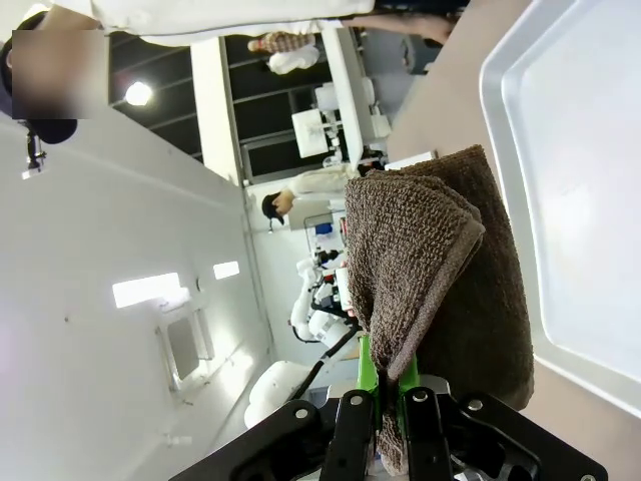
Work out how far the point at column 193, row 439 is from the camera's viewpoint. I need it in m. 2.81 meters
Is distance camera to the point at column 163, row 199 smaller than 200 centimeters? no
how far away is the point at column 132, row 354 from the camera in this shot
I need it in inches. 93 inches
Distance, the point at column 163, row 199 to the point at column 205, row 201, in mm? 1144 millimeters
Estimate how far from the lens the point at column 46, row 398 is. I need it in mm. 1448 millimeters
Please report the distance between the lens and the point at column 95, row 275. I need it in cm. 217 centimeters
